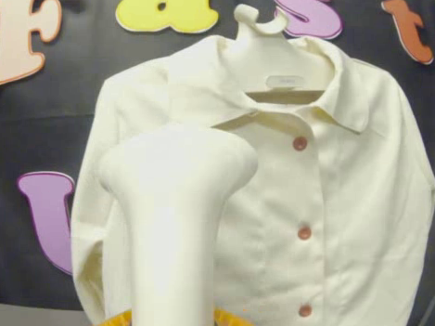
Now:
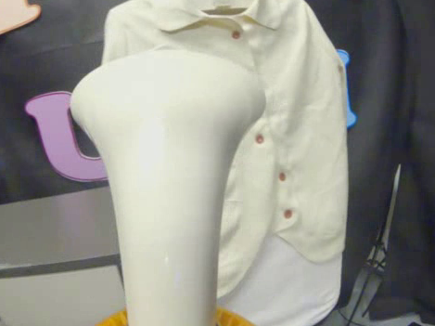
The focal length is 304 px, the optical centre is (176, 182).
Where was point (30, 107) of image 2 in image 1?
[23, 184]
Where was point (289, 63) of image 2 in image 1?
[372, 193]
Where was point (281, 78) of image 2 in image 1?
[355, 216]
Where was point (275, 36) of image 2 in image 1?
[358, 145]
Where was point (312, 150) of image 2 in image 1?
[370, 316]
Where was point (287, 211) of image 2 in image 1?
out of view
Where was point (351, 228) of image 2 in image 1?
out of view
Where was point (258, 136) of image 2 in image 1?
[302, 308]
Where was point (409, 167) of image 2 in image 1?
out of view
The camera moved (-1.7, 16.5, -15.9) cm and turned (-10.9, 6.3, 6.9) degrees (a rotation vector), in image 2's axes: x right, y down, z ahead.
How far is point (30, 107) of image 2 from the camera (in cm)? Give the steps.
Same point in image 1: (23, 184)
Lens distortion: too large to triangulate
Estimated depth ≈ 73.7 cm
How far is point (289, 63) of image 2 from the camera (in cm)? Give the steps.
Same point in image 1: (372, 193)
Lens distortion: too large to triangulate
Estimated depth ≈ 45.9 cm
